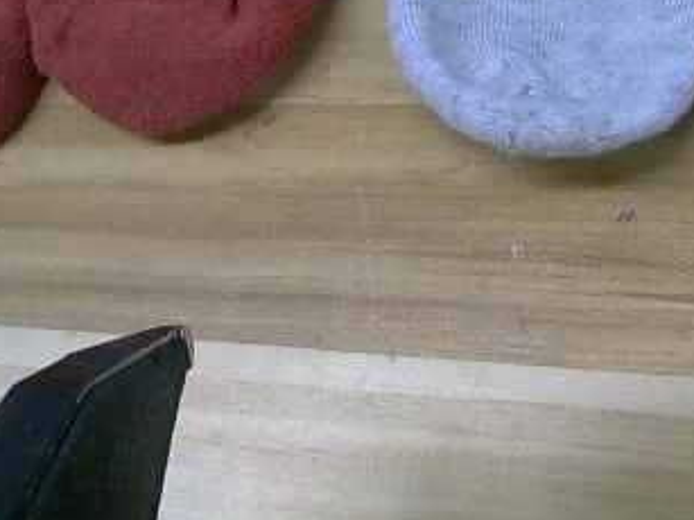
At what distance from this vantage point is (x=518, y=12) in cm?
18.1

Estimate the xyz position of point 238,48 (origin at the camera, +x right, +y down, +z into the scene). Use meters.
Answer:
(-0.023, -0.046, 0.194)

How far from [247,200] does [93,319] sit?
0.044 m

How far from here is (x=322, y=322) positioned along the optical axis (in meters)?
0.184

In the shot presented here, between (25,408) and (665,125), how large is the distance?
126 mm

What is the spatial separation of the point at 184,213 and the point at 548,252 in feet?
0.266

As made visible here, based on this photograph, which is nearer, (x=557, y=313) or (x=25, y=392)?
(x=25, y=392)

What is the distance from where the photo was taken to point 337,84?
198mm

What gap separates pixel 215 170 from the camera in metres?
0.201

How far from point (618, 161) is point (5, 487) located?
14.0cm

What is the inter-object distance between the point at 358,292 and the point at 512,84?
5.2cm

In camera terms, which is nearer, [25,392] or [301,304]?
[25,392]

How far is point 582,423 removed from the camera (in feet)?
0.538

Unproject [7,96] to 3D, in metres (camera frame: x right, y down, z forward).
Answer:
(-0.082, -0.040, 0.220)

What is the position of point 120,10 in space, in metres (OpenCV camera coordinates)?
(-0.051, -0.057, 0.204)

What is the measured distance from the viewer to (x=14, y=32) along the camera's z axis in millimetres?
221

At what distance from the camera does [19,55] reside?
0.723 feet

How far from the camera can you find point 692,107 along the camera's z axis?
0.172m

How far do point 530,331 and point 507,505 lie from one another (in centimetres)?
3.3

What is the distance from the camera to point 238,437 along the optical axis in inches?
7.21

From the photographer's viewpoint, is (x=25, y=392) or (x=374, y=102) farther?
(x=374, y=102)
